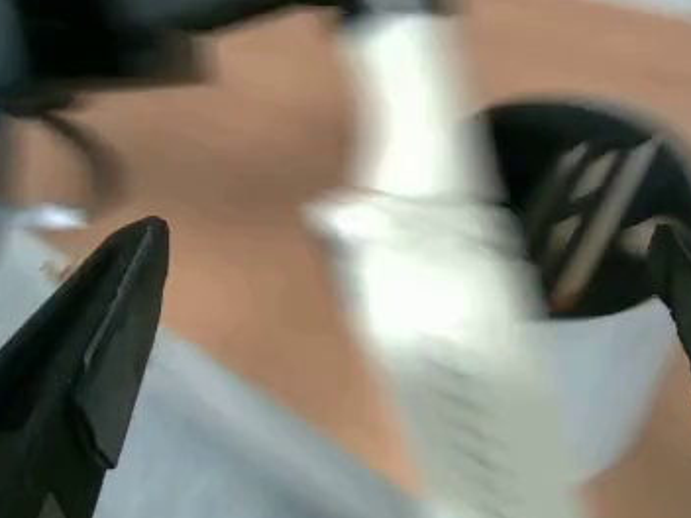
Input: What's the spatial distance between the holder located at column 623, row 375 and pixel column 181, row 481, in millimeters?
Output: 1259
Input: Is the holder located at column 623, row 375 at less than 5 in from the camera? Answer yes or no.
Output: no
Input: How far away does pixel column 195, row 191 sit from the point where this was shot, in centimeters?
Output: 67.9
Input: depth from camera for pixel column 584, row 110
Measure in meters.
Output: 0.325
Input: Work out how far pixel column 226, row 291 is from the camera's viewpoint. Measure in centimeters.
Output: 57.5
